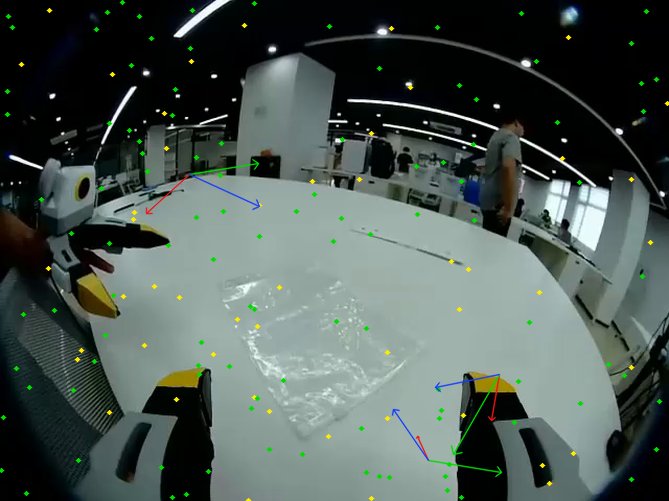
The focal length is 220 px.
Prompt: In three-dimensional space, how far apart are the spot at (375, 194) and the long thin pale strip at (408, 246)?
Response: Approx. 1.79 m

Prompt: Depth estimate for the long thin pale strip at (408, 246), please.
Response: Approx. 0.52 m

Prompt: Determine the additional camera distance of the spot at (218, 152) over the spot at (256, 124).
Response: Approx. 2.11 m

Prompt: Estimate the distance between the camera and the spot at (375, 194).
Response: Approx. 2.16 m

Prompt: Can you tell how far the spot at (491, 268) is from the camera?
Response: Approx. 0.49 m

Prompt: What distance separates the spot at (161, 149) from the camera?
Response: Approx. 3.19 m

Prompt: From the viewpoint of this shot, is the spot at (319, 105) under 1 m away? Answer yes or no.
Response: No

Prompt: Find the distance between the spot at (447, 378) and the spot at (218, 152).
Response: Approx. 5.75 m

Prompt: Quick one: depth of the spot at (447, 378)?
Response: Approx. 0.19 m

